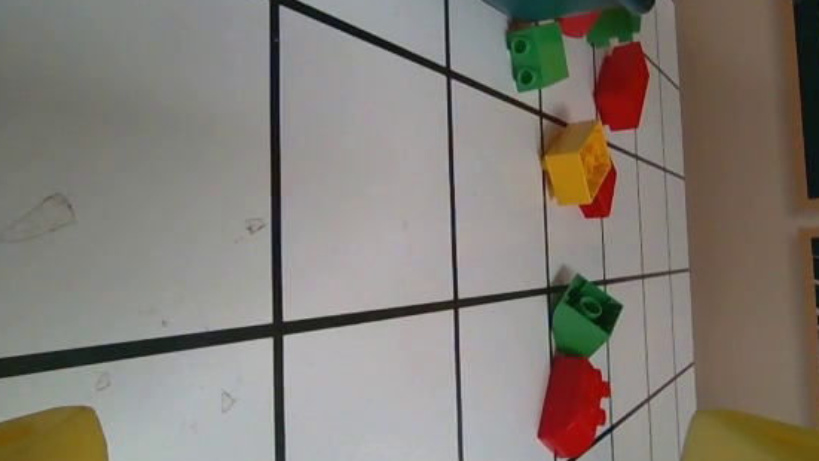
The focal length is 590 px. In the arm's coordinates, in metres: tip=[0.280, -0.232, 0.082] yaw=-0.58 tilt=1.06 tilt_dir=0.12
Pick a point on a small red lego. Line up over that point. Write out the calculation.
Small red lego: pixel (571, 420)
Going straight down, the gripper lands at: (140, 395)
Error right in the image ≈ 0.231 m
Error up in the image ≈ -0.037 m
Image right, in the arm's axes = (cos(yaw), sin(yaw)) = (cos(-0.58), sin(-0.58)) = (0.836, -0.548)
Image up, in the arm's axes = (-sin(yaw), cos(yaw)) = (0.548, 0.836)
Move = error right * image right + error up * image up = 0.231 * (0.836, -0.548) + (-0.037) * (0.548, 0.836) = (0.173, -0.158) m
New position = tip + move = (0.280, -0.232) + (0.173, -0.158) = (0.453, -0.390) m
Length of the move = sqrt(0.173^2 + (-0.158)^2) = 0.234 m
Already lined up (within 0.02 m)? 0.234 >= 0.02, so no
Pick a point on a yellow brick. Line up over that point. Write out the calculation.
Yellow brick: pixel (577, 161)
Going straight down, the gripper lands at: (140, 395)
Error right in the image ≈ 0.228 m
Error up in the image ≈ 0.098 m
Image right, in the arm's axes = (cos(yaw), sin(yaw)) = (cos(-0.58), sin(-0.58)) = (0.836, -0.548)
Image up, in the arm's axes = (-sin(yaw), cos(yaw)) = (0.548, 0.836)
Move = error right * image right + error up * image up = 0.228 * (0.836, -0.548) + 0.098 * (0.548, 0.836) = (0.244, -0.043) m
New position = tip + move = (0.280, -0.232) + (0.244, -0.043) = (0.524, -0.275) m
Length of the move = sqrt(0.244^2 + (-0.043)^2) = 0.248 m
Already lined up (within 0.02 m)? 0.248 >= 0.02, so no
